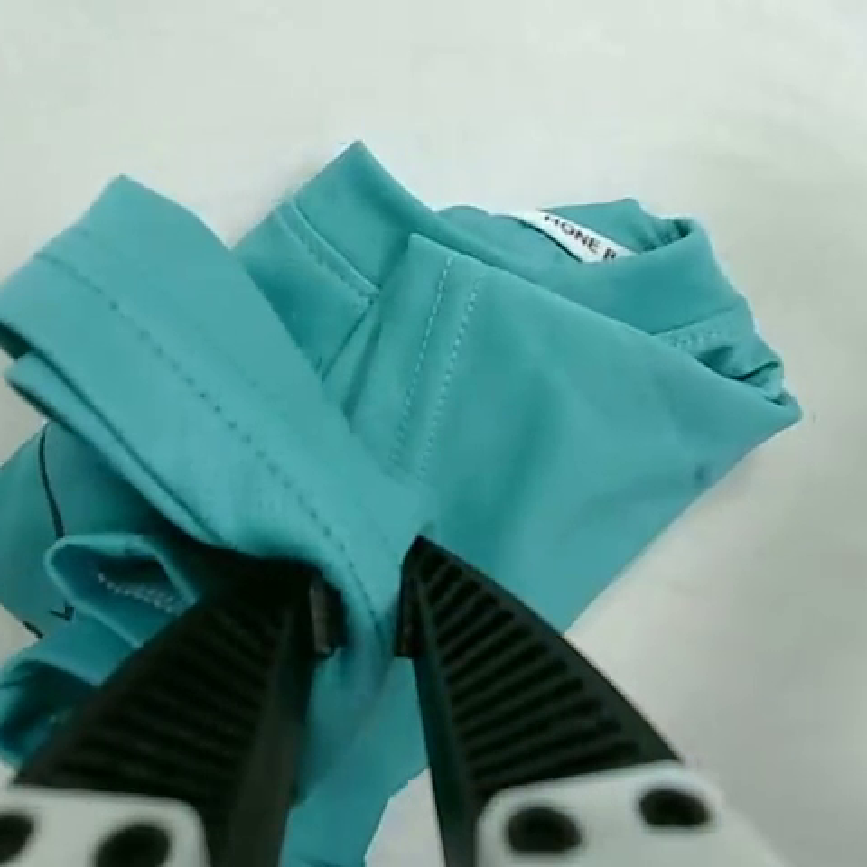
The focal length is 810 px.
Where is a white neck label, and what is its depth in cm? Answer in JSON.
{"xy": [582, 242], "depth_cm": 18.7}
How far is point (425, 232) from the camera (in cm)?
18.3
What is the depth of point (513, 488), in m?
0.175
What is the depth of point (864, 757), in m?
0.217
